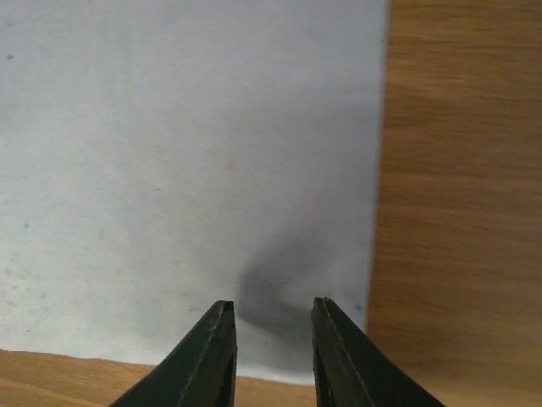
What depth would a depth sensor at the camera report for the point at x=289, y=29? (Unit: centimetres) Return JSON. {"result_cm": 8.4}
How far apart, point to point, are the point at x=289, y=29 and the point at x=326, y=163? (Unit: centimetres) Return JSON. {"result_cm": 3.5}
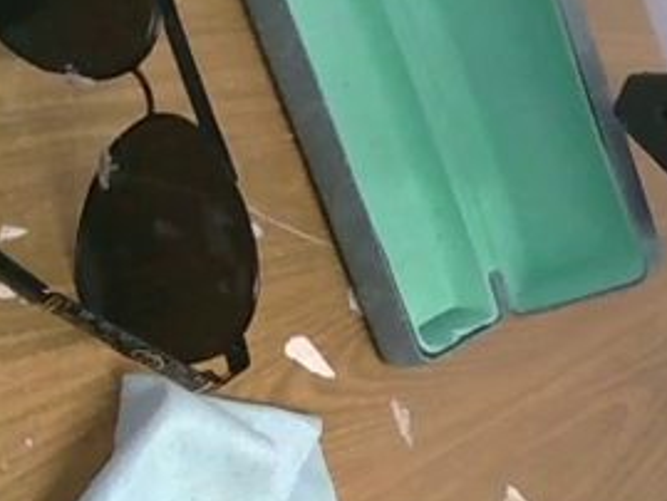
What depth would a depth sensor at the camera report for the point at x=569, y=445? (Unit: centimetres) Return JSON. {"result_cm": 42.0}
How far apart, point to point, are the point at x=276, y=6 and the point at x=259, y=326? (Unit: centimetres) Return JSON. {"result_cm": 10.9}
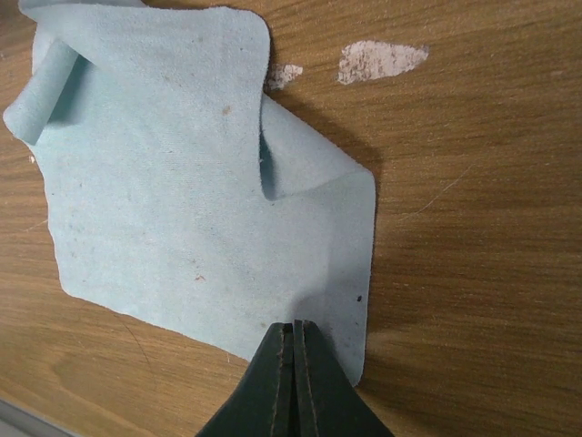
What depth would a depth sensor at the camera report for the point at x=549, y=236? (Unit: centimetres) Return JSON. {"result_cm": 6.6}
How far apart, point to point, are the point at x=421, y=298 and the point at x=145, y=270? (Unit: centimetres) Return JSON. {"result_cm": 9.1}
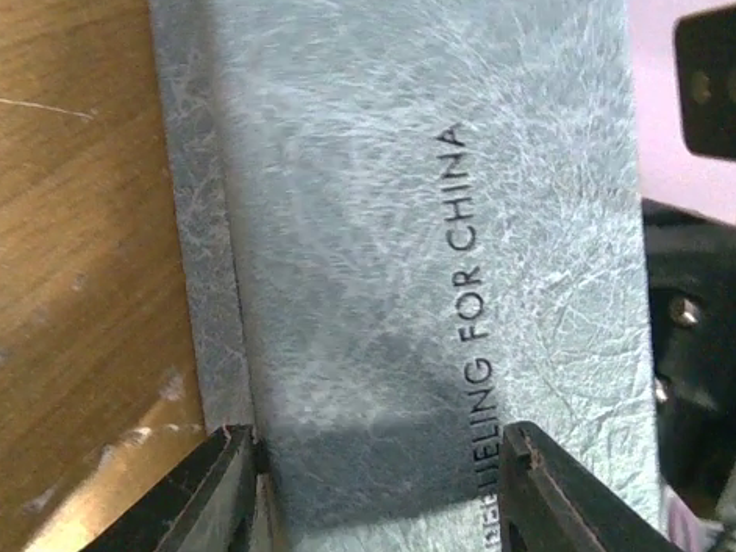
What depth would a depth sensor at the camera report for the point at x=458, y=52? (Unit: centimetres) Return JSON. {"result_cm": 9.3}
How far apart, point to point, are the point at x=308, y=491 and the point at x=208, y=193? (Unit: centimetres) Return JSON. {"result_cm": 5.0}
